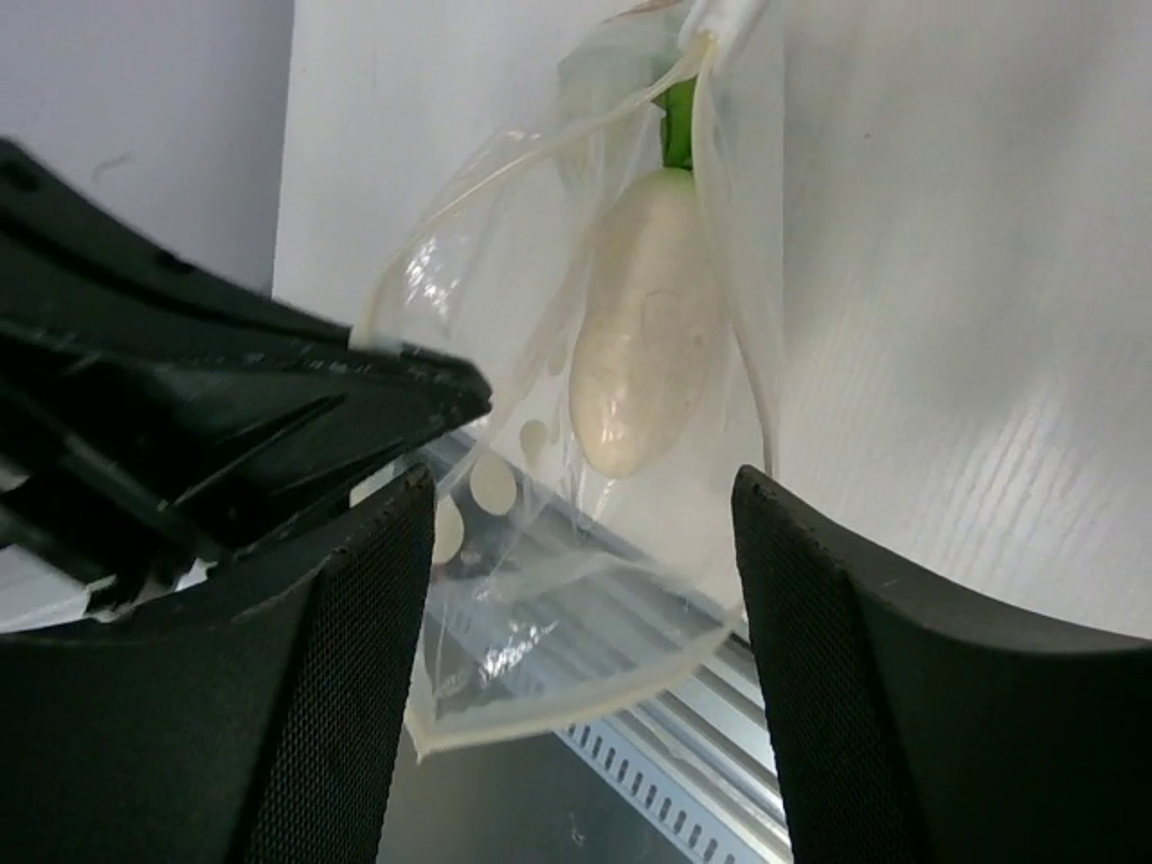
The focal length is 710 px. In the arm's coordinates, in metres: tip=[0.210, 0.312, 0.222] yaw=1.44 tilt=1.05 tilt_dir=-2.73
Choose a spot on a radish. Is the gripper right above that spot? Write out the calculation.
Radish: at (650, 337)
Going straight down, the gripper lands at: (903, 454)
Offset right in the image ≈ -0.041 m
Offset up in the image ≈ 0.045 m
Image right, in the arm's axes = (cos(yaw), sin(yaw)) = (cos(1.44), sin(1.44)) = (0.130, 0.991)
Image up, in the arm's axes = (-sin(yaw), cos(yaw)) = (-0.991, 0.130)
Move = offset right × image right + offset up × image up = -0.041 × (0.130, 0.991) + 0.045 × (-0.991, 0.130) = (-0.050, -0.035) m
New position = tip + move = (0.210, 0.312) + (-0.050, -0.035) = (0.160, 0.277) m
Length of the move = √((-0.050)² + (-0.035)²) = 0.061 m
Lined up (within 0.02 m)? 0.061 ≥ 0.02, so no
